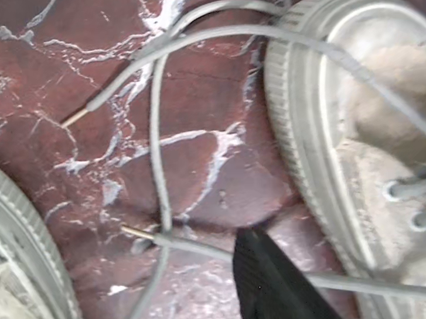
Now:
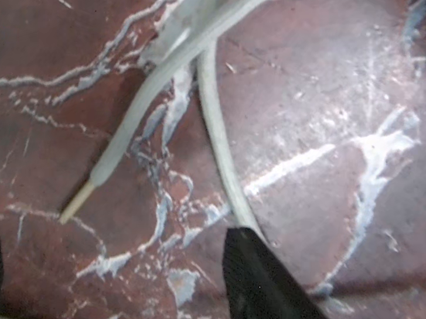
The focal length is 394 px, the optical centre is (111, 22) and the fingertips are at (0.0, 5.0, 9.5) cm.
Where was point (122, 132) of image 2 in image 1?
[109, 89]
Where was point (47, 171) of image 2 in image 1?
[63, 97]
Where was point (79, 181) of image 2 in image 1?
[78, 108]
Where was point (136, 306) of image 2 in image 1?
[80, 199]
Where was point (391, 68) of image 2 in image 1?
[236, 101]
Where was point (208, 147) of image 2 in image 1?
[148, 112]
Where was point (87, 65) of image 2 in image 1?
[105, 50]
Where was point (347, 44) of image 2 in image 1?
[219, 82]
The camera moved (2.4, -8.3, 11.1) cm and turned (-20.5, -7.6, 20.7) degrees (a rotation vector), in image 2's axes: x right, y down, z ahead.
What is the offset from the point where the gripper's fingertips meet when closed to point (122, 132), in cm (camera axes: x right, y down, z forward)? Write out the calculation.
Match in image 1: (109, 89)
Lens distortion: small
Corrected for the turn = (109, 89) rotated by (20.5, 7.6, -20.7) degrees = (160, -64)
Shift in y = -64 - 132 = -196 px
Pixels from centre = -64 - 22 = -86 px
Depth = (focal length × move down - pixels from centre × move ahead) / shift = (394 × (-8.3) - (-86) × 11.1) / (-196) = (-3270.2 - (-954.6)) / (-196) = -2315.6 / (-196) = 11.8 cm
Right of the camera ≈ 0.3 cm
Down from the camera ≈ 3.1 cm
Offset = (right, down, depth) - fingertips = (0.3, 3.1, 11.8) - (0.0, 5.0, 9.5) = (0.3, -1.9, 2.3) cm
Would the fingertips close on that exact spot? no
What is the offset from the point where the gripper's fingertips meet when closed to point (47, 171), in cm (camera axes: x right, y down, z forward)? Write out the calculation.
Match in image 1: (63, 97)
Lens distortion: small
Corrected for the turn = (63, 97) rotated by (20.5, 7.6, -20.7) degrees = (119, -40)
Shift in y = -40 - 171 = -211 px
Pixels from centre = -40 - 22 = -62 px
Depth = (focal length × move down - pixels from centre × move ahead) / shift = (394 × (-8.3) - (-62) × 11.1) / (-211) = (-3270.2 - (-688.2)) / (-211) = -2582 / (-211) = 12.2 cm
Right of the camera ≈ -2.0 cm
Down from the camera ≈ 4.3 cm
Offset = (right, down, depth) - fingertips = (-2.0, 4.3, 12.2) - (0.0, 5.0, 9.5) = (-2.0, -0.7, 2.7) cm
Would the fingertips close on that exact spot? no
